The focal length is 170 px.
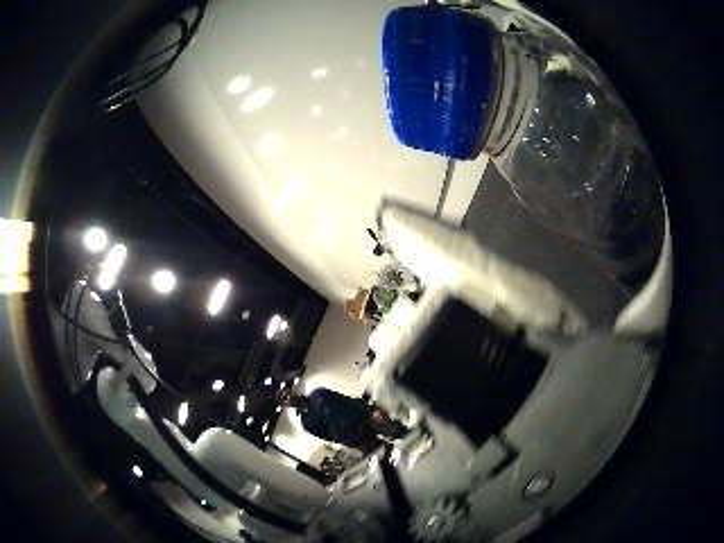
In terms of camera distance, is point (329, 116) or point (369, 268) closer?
point (329, 116)

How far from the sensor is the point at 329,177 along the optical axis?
3.330 ft

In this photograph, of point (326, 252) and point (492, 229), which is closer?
point (492, 229)

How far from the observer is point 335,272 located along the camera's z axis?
9.252 feet

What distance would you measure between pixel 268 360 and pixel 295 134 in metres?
5.70

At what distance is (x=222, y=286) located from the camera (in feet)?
8.29

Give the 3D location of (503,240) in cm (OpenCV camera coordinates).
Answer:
(33.1, -6.3, 33.7)

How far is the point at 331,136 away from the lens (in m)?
0.74

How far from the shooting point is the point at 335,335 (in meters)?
6.37

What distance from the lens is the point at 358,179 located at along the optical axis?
37.57 inches

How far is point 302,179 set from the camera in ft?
3.66

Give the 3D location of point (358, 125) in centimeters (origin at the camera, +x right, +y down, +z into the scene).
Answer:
(-1.0, -62.7, 64.3)

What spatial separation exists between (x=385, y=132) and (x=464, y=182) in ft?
1.38

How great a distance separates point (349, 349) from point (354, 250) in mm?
5250

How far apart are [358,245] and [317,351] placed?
230.69 inches

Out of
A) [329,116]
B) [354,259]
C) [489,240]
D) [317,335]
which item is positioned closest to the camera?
[489,240]

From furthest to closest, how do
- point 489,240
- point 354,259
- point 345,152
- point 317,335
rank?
point 317,335 > point 354,259 > point 345,152 > point 489,240

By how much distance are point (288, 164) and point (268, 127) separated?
0.28m

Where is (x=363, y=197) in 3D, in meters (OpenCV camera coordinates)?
(0.014, -0.445, 1.079)

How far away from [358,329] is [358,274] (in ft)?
14.38

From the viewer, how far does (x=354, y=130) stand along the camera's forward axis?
672mm

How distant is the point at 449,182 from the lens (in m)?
0.73

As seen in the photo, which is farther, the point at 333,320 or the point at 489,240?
the point at 333,320
